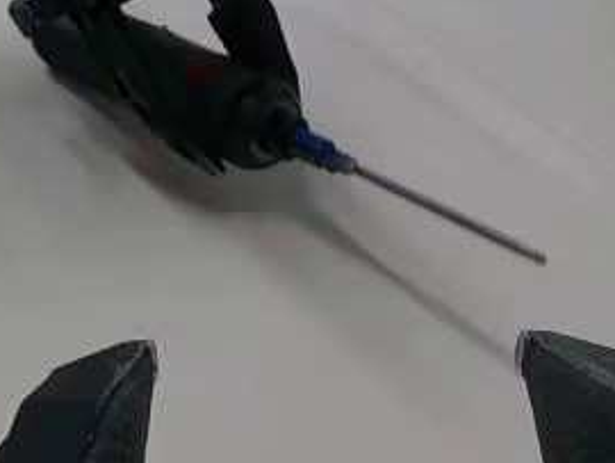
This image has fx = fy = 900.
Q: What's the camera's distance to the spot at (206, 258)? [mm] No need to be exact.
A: 319mm
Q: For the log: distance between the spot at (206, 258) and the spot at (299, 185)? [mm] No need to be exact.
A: 55mm
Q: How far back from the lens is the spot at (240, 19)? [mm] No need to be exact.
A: 323mm
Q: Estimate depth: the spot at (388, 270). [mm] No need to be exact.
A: 321mm
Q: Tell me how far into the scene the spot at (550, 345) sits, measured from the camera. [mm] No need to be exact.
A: 97mm
